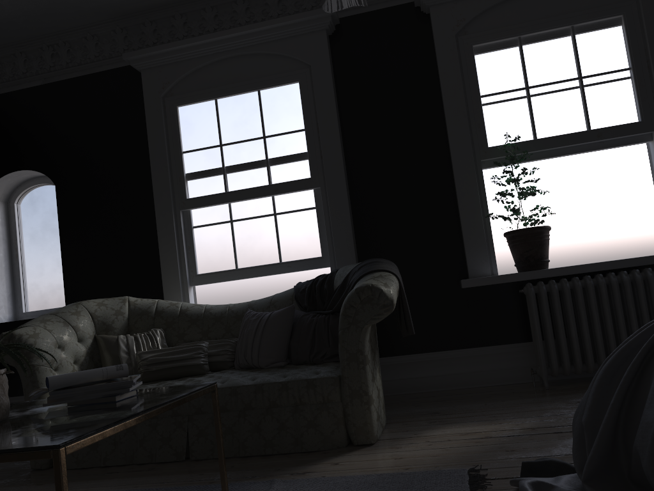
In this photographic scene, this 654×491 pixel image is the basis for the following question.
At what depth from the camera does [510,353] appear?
4.76 m

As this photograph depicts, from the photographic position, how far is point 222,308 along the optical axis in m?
4.71

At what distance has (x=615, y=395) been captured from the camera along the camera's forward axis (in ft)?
6.80

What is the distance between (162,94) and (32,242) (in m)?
2.26

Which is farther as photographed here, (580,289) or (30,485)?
(580,289)

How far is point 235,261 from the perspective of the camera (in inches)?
208

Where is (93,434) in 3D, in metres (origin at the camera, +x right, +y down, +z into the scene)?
(-0.69, 0.52, 1.67)

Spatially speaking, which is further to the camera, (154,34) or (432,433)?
(154,34)

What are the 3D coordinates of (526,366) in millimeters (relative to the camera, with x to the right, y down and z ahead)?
(1666, 910, 4727)

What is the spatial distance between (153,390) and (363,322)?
1.31 m

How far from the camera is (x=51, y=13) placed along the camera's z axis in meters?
5.37

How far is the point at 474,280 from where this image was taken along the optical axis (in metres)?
4.59

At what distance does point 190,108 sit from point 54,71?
62.9 inches

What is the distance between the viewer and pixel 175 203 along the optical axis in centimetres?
536

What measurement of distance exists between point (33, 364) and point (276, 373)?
5.41 feet

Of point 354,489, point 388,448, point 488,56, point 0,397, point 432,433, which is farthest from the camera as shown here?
point 488,56

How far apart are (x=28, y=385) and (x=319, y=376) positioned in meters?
1.99

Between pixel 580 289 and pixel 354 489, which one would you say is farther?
pixel 580 289

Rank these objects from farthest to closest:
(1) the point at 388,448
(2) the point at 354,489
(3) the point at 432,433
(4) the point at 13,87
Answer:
(4) the point at 13,87
(3) the point at 432,433
(1) the point at 388,448
(2) the point at 354,489

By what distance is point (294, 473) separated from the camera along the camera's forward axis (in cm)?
296

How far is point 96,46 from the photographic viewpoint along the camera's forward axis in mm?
5701

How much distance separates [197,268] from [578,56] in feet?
12.6

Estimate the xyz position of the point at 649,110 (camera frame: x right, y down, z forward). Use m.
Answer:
(2.60, -1.18, 4.58)
